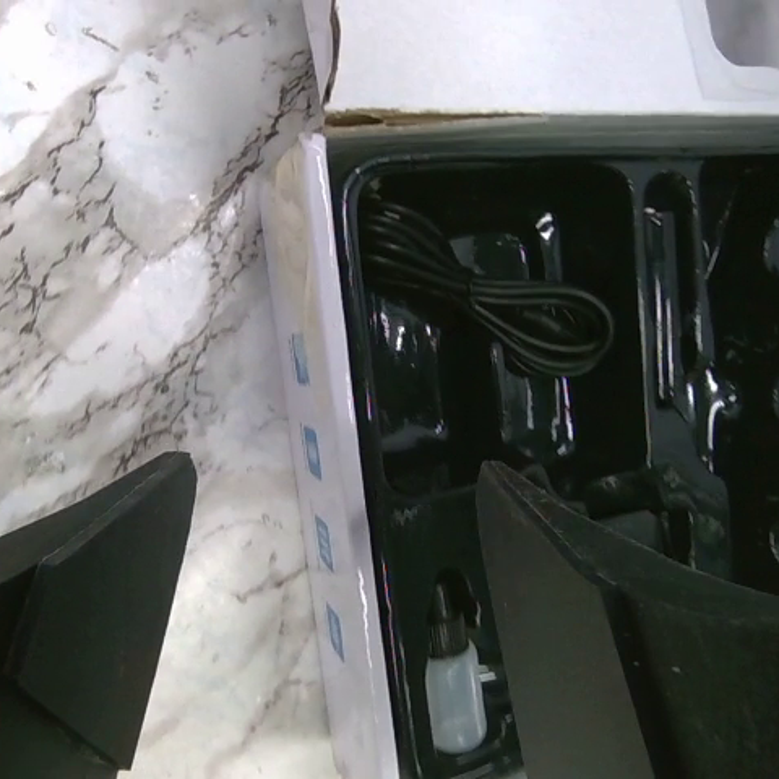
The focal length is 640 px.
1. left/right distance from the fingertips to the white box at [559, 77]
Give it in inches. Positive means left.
-2.6
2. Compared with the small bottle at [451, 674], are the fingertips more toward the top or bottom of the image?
top
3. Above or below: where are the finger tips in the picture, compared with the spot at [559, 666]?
above
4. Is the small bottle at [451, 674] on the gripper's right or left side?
right
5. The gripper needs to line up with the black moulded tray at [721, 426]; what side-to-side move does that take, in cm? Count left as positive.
-15.3
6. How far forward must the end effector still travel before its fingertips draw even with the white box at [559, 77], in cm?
11.1
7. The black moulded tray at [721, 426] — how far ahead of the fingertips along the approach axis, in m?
0.072
